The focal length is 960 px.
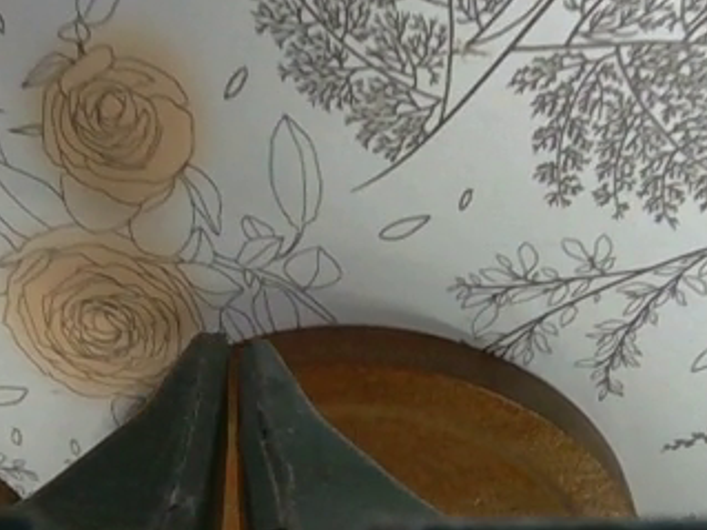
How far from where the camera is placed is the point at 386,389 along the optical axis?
0.552ft

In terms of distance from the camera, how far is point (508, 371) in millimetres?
175

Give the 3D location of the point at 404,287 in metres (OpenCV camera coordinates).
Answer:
(0.008, 0.004, 0.170)

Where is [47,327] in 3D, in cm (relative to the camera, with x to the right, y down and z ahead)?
(-5.9, 1.2, 17.9)

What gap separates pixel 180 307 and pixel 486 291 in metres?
0.055

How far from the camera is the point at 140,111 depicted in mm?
153

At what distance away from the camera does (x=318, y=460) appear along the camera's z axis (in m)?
0.094

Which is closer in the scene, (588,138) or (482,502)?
(588,138)

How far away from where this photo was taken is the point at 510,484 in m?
0.173

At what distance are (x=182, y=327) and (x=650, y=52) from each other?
9.2 centimetres

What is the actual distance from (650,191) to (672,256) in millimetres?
13

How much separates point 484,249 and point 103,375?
3.05 inches

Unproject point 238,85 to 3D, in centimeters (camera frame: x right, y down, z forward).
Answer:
(-1.9, -2.8, 15.0)

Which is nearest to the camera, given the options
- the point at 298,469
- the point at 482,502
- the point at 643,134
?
the point at 298,469

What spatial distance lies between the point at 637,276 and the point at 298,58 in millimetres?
67

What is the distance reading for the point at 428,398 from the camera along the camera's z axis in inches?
6.64

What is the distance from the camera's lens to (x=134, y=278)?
17.2cm

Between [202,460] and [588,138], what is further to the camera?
[588,138]

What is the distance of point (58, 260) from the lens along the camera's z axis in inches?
6.69

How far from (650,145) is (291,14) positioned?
0.059 meters

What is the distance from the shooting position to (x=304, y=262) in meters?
0.168

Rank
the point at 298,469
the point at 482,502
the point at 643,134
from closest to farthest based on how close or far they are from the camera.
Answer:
1. the point at 298,469
2. the point at 643,134
3. the point at 482,502
